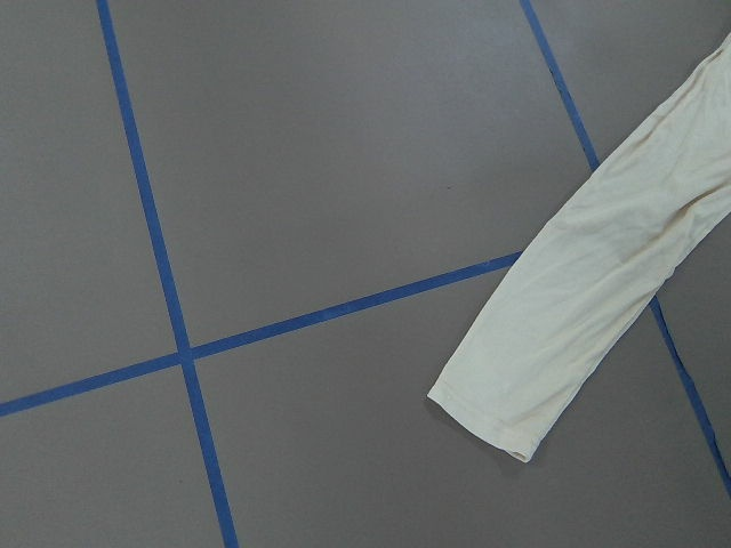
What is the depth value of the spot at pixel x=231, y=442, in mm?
421 mm

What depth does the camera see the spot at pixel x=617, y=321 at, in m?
0.467 m

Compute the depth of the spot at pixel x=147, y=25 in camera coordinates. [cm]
49.7 cm

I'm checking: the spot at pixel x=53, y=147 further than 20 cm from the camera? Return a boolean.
True

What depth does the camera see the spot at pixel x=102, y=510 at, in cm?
40.3 cm

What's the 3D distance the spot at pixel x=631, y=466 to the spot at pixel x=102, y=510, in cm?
42.5 cm

